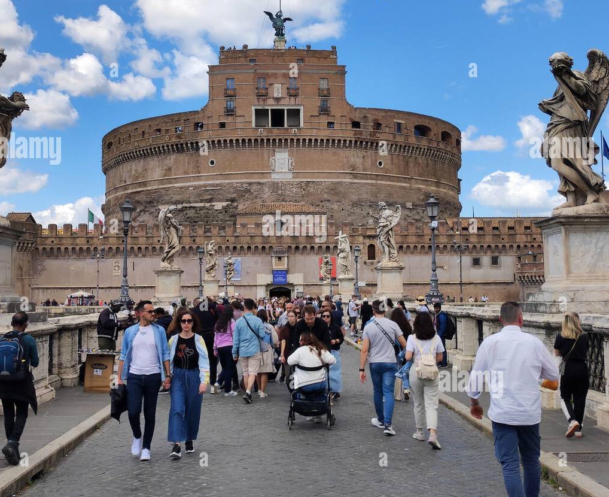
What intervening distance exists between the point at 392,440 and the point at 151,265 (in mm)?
52754

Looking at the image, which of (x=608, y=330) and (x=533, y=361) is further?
(x=608, y=330)

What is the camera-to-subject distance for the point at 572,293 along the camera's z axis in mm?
8402

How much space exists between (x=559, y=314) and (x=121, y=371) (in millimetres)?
5002

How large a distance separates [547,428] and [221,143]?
6519 centimetres

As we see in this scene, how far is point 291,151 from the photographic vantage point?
69.9 metres

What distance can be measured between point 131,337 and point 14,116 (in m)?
3.97

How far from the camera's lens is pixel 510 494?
14.3 feet

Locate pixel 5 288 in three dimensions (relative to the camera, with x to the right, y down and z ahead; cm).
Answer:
(-379, 51, 889)

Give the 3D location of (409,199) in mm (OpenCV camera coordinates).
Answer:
(10906, -5069, 73648)

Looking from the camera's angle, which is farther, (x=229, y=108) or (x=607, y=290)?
(x=229, y=108)

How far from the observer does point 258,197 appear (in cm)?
6899

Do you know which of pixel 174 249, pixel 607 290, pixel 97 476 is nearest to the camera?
pixel 97 476

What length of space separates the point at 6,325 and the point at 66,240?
175 feet

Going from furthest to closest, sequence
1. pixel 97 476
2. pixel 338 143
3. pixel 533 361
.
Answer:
pixel 338 143, pixel 97 476, pixel 533 361

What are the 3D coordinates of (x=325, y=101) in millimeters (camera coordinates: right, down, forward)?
(2141, -14851, 71604)

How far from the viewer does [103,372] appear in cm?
1063

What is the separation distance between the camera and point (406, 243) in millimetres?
60012

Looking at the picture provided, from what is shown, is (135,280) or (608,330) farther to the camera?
(135,280)

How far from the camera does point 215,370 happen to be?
11674 mm

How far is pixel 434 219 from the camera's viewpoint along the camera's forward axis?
65.2ft

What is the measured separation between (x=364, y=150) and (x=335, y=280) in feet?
67.7

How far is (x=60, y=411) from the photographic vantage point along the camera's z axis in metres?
8.73
